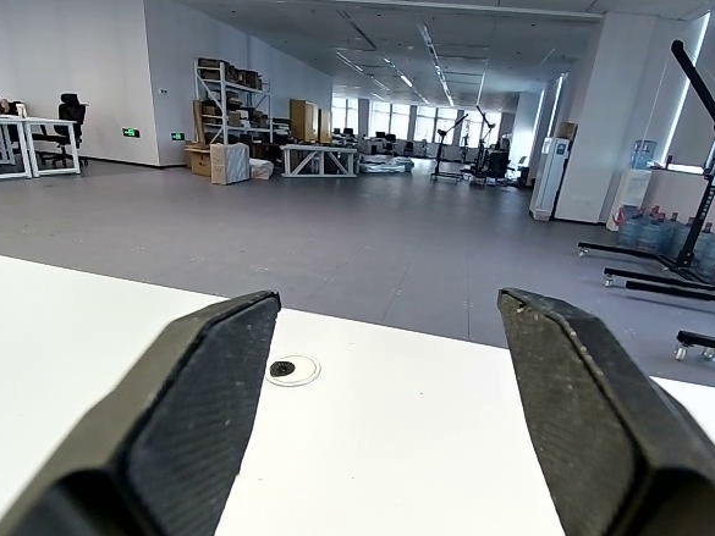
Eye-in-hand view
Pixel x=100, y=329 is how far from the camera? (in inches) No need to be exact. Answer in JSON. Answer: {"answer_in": 18}
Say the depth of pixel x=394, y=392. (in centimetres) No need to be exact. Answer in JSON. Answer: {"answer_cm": 38}
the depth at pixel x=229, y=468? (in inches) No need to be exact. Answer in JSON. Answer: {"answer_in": 3}
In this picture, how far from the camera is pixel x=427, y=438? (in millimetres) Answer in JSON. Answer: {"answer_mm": 322}
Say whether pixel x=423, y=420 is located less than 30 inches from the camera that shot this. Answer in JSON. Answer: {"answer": true}
